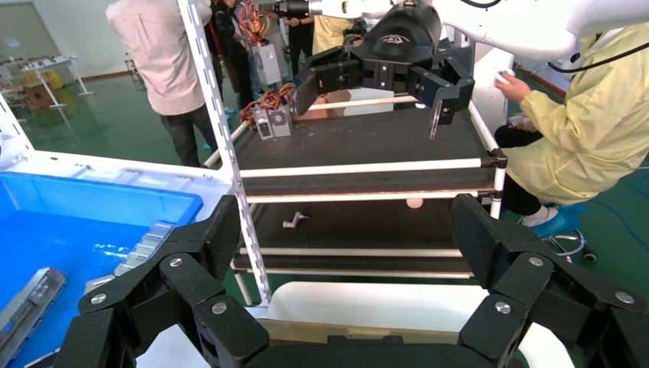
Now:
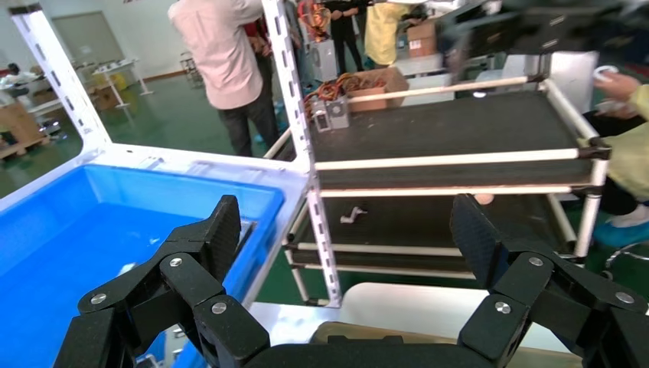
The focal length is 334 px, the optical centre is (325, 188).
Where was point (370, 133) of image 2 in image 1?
[310, 141]
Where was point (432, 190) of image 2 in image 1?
[363, 195]
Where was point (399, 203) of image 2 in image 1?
[339, 208]
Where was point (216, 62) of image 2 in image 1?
[159, 67]
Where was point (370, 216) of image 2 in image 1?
[310, 221]
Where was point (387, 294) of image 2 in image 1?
[312, 291]
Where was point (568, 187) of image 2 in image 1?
[476, 192]
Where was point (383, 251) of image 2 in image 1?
[322, 253]
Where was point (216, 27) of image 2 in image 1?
[160, 31]
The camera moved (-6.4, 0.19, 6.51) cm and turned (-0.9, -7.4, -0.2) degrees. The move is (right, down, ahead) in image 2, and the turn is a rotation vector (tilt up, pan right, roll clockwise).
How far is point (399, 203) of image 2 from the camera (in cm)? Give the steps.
Same point in image 1: (339, 208)
Lens distortion: small
Corrected for the turn = (339, 208) rotated by (0.9, 7.4, 0.2) degrees = (383, 203)
Parallax in x = 383 - 399 = -16 px
Pixels from centre = 383 - 325 = 58 px
Depth = (focal length * move right - pixels from centre * move ahead) / parallax = (334 * (-6.4) - 58 * 6.51) / (-16) = (-2137.6 - 377.58) / (-16) = -2515.18 / (-16) = 157.2 cm
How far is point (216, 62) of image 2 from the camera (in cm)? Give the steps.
Same point in image 1: (159, 67)
Lens distortion: small
Corrected for the turn = (159, 67) rotated by (0.9, 7.4, 0.2) degrees = (209, 67)
Parallax in x = 209 - 216 = -7 px, too small to triangulate
Depth by eye ~ 198.2 cm
